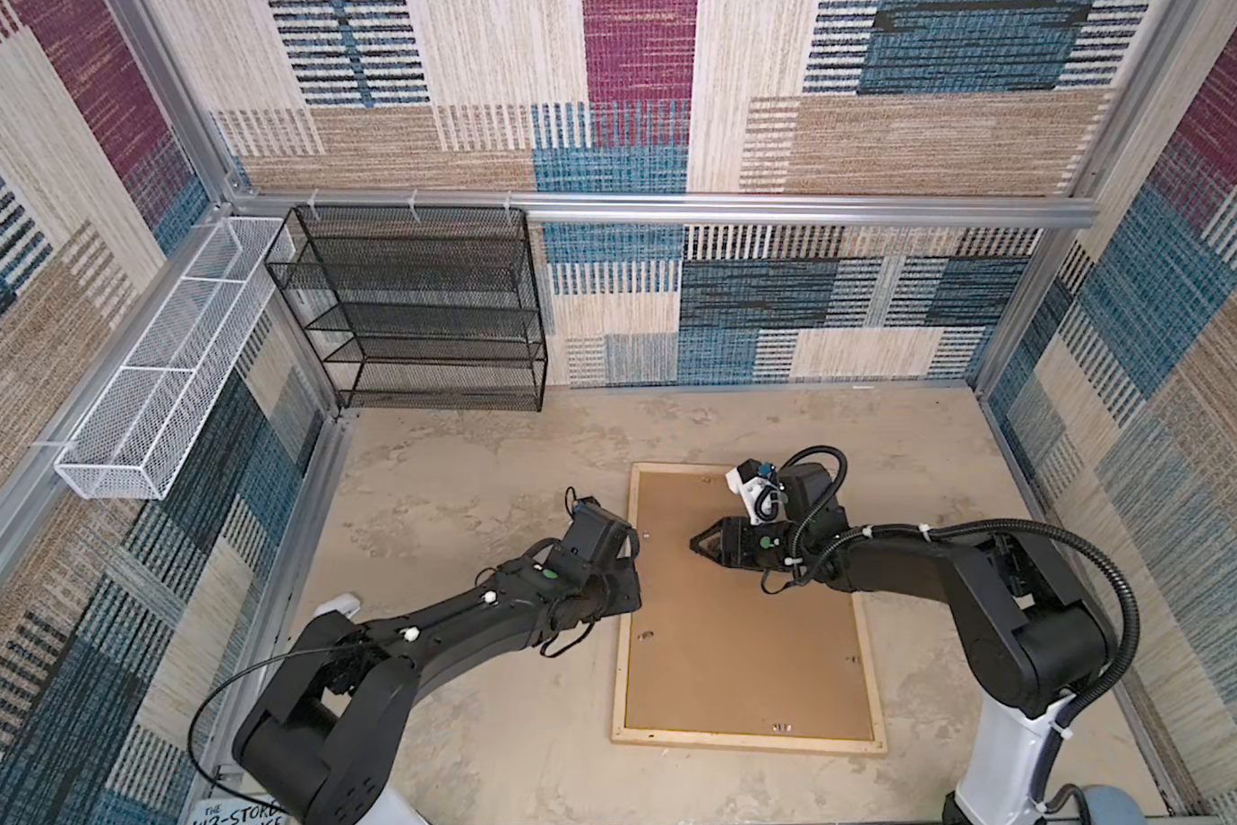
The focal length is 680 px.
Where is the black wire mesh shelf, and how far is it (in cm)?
(401, 307), 112.5 cm
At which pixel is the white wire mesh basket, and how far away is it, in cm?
(135, 438), 71.4 cm
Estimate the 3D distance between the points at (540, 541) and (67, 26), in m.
0.716
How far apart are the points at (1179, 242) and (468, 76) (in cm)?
88.9
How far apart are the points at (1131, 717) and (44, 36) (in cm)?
148.2
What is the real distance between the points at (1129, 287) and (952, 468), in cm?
35.9
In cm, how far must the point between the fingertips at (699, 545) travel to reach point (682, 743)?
26.6
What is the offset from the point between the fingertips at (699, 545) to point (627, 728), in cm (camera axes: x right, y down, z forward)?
-10.1, 21.0, -13.2
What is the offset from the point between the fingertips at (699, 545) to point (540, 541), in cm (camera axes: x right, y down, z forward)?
-19.4, -3.5, -24.3
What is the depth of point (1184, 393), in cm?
81.7
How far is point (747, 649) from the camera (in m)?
0.903
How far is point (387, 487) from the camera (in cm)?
110.8
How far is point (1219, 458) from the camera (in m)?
0.773
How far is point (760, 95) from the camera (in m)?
0.870
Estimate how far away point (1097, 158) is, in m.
0.926
